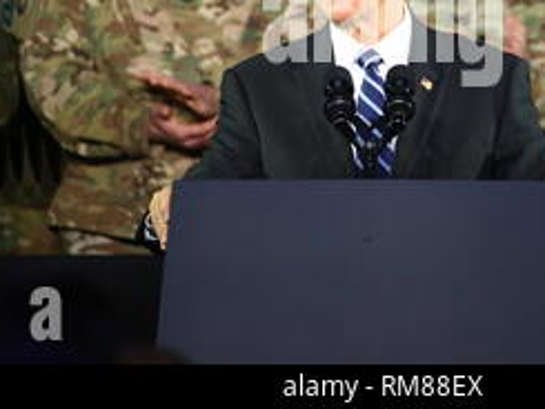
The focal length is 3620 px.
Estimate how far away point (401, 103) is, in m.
6.38
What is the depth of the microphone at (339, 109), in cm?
641.4
